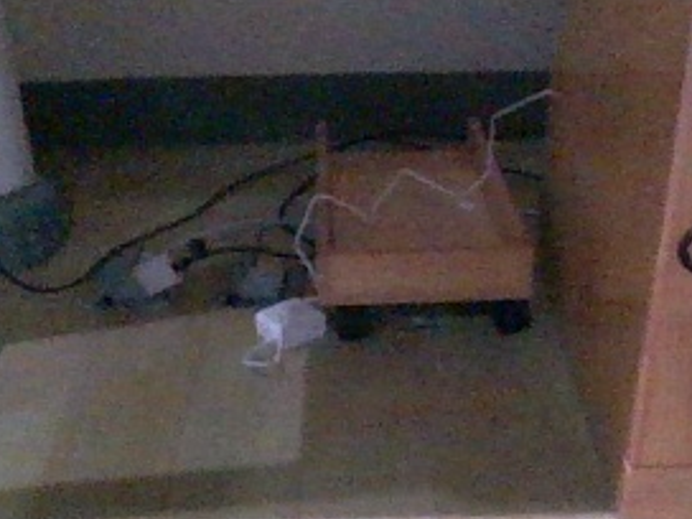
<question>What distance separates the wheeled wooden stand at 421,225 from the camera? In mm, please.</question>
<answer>1322 mm</answer>
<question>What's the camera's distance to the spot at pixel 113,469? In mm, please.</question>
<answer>993 mm</answer>
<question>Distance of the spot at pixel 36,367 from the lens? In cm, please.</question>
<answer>116 cm</answer>
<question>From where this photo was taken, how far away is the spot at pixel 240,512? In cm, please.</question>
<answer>93 cm</answer>
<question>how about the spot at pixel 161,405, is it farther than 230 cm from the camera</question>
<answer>no</answer>
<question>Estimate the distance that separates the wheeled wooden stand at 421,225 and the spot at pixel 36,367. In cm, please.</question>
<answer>51 cm</answer>
